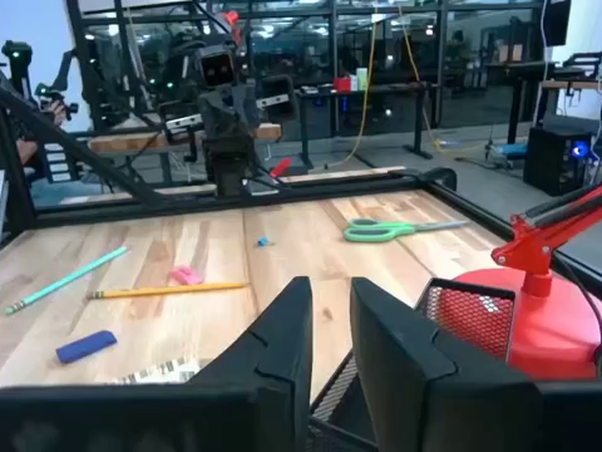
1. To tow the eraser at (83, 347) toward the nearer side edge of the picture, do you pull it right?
no
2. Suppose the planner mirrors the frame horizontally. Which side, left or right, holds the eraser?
right
